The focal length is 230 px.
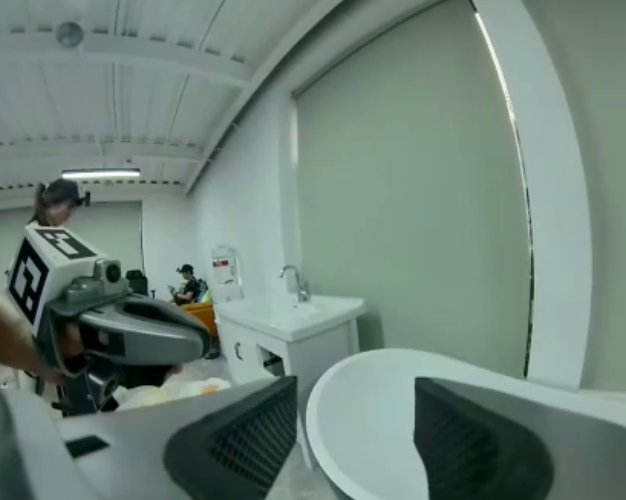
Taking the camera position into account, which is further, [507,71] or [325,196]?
[325,196]

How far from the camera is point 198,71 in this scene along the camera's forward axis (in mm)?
1494

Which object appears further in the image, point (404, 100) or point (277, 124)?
point (277, 124)

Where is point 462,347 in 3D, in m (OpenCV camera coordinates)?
(0.684, 0.463, 0.880)

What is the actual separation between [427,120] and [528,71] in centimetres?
50.6

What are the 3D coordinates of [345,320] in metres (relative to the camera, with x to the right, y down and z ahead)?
(0.148, 0.341, 1.081)

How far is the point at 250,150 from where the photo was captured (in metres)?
2.107

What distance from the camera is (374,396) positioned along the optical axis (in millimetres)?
727

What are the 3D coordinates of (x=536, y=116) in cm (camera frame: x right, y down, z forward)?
(72.6, -47.4, 49.9)

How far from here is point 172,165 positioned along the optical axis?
3.561 meters

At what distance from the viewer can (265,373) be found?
107.8 cm

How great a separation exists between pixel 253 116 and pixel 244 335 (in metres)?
1.909

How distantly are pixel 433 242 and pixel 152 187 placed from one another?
193.14 inches

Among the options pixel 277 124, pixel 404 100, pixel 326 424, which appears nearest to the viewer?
pixel 326 424

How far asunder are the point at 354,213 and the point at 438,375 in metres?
0.969

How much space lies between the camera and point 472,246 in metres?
0.841

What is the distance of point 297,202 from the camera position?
177.0 cm

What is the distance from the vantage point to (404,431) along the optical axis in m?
0.672

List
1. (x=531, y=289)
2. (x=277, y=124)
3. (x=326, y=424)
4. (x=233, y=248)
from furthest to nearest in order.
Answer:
(x=233, y=248), (x=277, y=124), (x=531, y=289), (x=326, y=424)

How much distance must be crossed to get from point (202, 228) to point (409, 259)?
11.082 ft

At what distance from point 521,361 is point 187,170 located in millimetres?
4761

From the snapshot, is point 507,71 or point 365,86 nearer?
point 507,71

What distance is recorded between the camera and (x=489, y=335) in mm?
788
